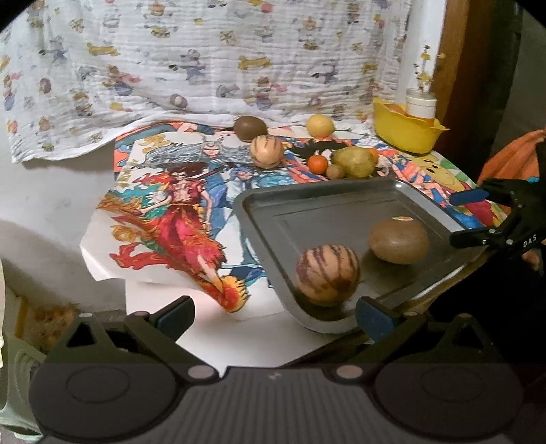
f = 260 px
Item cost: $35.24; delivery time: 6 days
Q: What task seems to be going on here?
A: Round fruit-like items seem to be getting sorted or moved between the table and a grey tray.
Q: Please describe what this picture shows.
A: A gripper with two dark rounded fingers faces a table with a colourful patterned cloth, a grey tray holding two brownish round items, several more fruit-like items and a yellow container behind them, with part of a dark robotic-looking arm on the right.
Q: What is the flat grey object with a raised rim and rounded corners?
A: A tray
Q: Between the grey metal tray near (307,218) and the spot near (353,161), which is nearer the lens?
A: The grey metal tray.
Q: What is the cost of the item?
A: The item costs $35.24.
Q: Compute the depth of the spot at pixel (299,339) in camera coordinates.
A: 18.4 cm.
